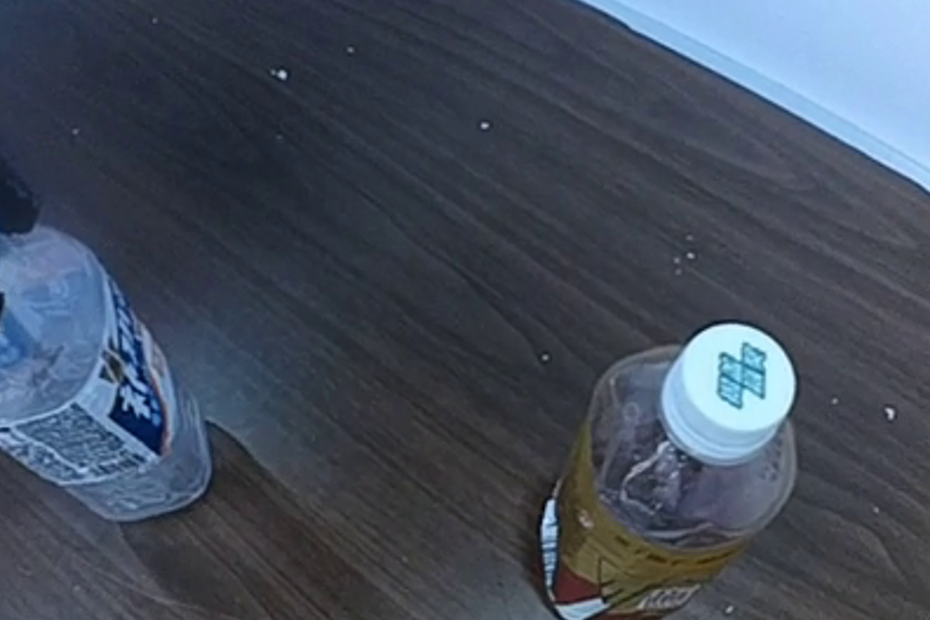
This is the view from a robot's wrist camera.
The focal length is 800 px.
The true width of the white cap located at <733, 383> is 30 mm.
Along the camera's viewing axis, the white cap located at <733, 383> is 183 mm out.
